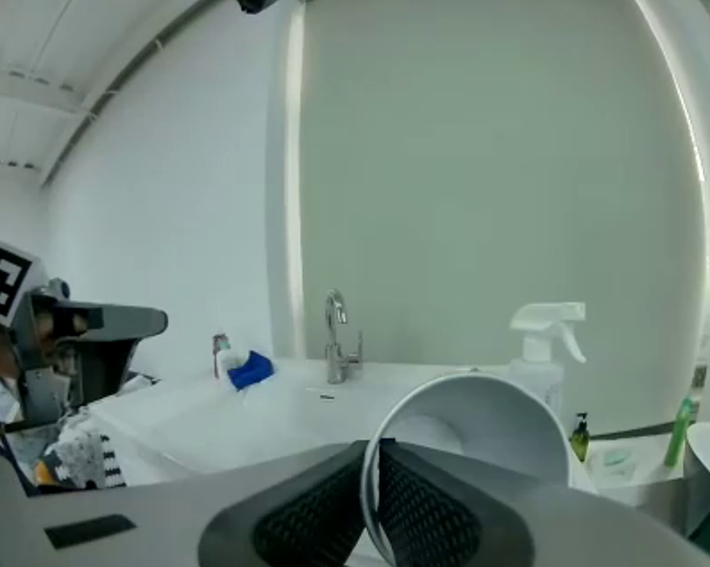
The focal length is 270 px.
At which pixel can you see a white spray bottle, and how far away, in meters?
(546, 346), 0.229 meters

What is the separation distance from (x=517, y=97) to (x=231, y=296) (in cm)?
122.6

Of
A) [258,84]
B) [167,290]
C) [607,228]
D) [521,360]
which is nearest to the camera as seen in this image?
[521,360]

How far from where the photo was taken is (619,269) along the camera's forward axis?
63.6cm

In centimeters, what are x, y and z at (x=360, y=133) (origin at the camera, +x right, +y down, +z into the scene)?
(1.4, -56.4, 94.6)

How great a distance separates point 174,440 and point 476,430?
639mm

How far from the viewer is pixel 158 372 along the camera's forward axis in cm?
114.9

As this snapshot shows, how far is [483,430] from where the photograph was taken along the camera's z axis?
0.384ft

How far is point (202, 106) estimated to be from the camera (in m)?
1.03

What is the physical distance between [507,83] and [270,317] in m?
1.16

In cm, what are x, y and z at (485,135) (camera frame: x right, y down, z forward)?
(42.7, -50.7, 78.7)

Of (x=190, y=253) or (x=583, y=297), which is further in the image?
(x=190, y=253)

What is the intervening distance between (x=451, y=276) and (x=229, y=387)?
0.79m

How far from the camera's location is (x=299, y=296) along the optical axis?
3.374ft

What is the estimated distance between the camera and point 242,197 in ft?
3.00

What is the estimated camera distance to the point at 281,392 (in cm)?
71.7

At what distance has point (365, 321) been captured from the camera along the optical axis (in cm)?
94.4
